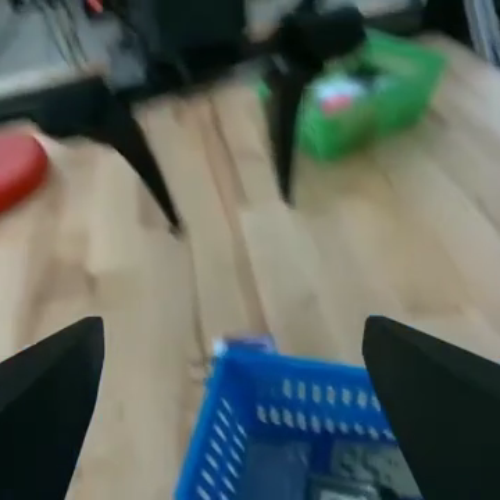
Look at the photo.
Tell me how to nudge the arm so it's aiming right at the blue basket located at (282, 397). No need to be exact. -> 33mm to the right, 91mm down
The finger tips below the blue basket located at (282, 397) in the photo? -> no
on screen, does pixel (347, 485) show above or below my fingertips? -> below
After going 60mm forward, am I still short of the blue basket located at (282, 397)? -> yes
